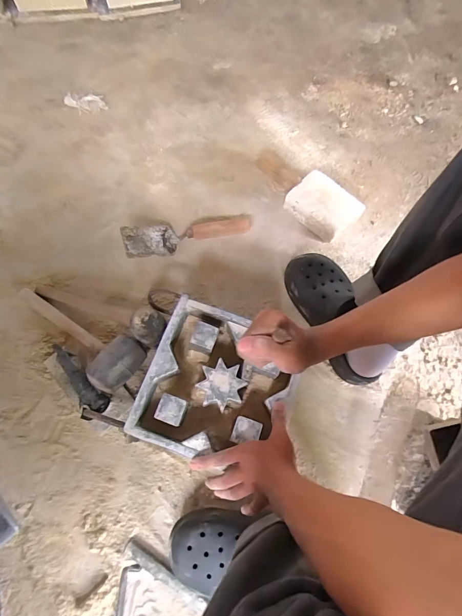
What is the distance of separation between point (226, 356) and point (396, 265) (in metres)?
0.31

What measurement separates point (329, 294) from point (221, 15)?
38.07 inches

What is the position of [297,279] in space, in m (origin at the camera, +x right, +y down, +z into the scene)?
(0.128, -0.054, 0.633)

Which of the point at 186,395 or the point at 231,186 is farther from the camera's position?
the point at 231,186

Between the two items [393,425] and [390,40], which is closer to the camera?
[393,425]

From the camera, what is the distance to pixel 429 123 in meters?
0.93

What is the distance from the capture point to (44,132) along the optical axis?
837 millimetres

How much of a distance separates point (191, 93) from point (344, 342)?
32.23 inches

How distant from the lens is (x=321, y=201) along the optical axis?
27.80 inches

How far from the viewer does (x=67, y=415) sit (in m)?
0.61

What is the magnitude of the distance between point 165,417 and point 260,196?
52.8cm

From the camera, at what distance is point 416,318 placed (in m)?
0.38

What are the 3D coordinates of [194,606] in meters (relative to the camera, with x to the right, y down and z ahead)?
(-0.057, 0.466, 0.517)

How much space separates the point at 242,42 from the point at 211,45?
0.320 feet

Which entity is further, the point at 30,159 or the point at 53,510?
the point at 30,159

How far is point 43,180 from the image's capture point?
2.590ft

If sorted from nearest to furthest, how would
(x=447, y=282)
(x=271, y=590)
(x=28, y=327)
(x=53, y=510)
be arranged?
(x=271, y=590)
(x=447, y=282)
(x=53, y=510)
(x=28, y=327)

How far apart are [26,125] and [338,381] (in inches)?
38.36

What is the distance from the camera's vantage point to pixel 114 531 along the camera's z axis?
0.55 metres

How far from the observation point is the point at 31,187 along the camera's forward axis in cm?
78.0

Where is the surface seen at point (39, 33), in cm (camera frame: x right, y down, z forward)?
(-54.9, -78.4, 94.7)

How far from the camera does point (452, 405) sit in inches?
25.58

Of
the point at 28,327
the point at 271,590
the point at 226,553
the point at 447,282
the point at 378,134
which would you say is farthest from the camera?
the point at 378,134
